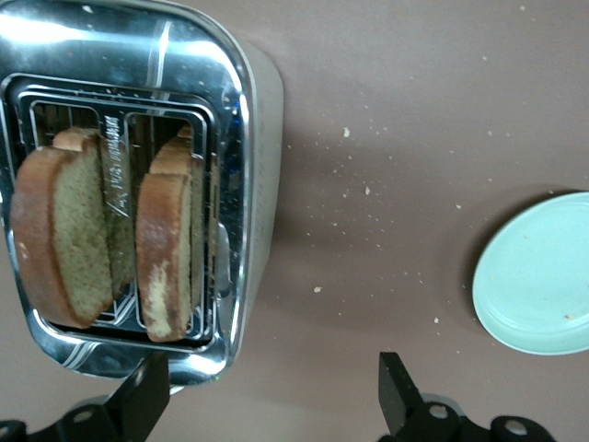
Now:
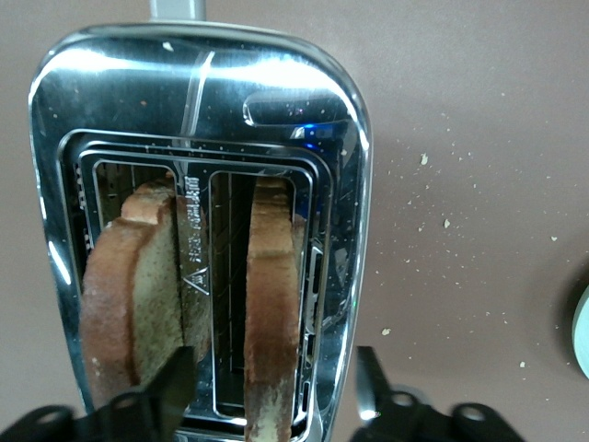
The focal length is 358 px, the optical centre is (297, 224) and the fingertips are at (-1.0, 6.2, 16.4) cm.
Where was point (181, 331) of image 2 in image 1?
[107, 249]
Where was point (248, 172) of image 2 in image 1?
[157, 115]
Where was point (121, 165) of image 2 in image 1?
[59, 109]
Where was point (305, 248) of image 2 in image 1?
[203, 179]
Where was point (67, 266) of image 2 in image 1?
[9, 190]
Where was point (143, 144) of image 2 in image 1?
[72, 89]
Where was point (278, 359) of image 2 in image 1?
[161, 244]
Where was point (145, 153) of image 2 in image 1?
[74, 96]
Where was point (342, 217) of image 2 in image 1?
[228, 151]
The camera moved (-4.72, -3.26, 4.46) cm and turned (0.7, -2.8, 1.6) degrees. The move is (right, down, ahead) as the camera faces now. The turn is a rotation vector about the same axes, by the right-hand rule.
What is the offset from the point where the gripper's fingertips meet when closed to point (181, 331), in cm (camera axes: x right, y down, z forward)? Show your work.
Same point in image 1: (107, 249)
Lens distortion: small
With the camera's turn undone = (107, 249) rotated by (-0.7, 2.8, -1.6) degrees = (130, 258)
Parallax in y = 258 − 331 = -73 px
Pixels from centre = 258 − 224 = 34 px
Depth = (focal length × move down − pixels from centre × move ahead) / parallax = (358 × (-3.26) − 34 × 4.46) / (-73) = (-1167.08 − 151.64) / (-73) = -1318.72 / (-73) = 18.1 cm
Right of the camera = (x − centre x) × depth / focal length = (181 − 297) × 18.1 / 358 = -5.9 cm
Down from the camera = (y − centre y) × depth / focal length = (331 − 224) × 18.1 / 358 = 5.4 cm
Offset = (right, down, depth) − fingertips = (-5.9, 5.4, 18.1) − (-1.0, 6.2, 16.4) = (-4.9, -0.8, 1.7) cm
Between the fingers? no
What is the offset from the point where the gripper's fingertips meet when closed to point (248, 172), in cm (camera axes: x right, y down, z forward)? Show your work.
Same point in image 1: (157, 115)
Lens distortion: small
With the camera's turn undone = (157, 115) rotated by (-0.7, 2.8, -1.6) degrees = (174, 125)
Parallax in x = 174 − 248 = -74 px
Pixels from centre = 174 − 297 = -123 px
Depth = (focal length × move right − pixels from centre × move ahead) / parallax = (358 × (-4.72) − (-123) × 4.46) / (-74) = (-1689.76 − (-548.58)) / (-74) = -1141.18 / (-74) = 15.4 cm
Right of the camera = (x − centre x) × depth / focal length = (248 − 297) × 15.4 / 358 = -2.1 cm
Down from the camera = (y − centre y) × depth / focal length = (172 − 224) × 15.4 / 358 = -2.2 cm
Offset = (right, down, depth) − fingertips = (-2.1, -2.2, 15.4) − (-1.0, 6.2, 16.4) = (-1.1, -8.4, -1.0) cm
Between the fingers? no
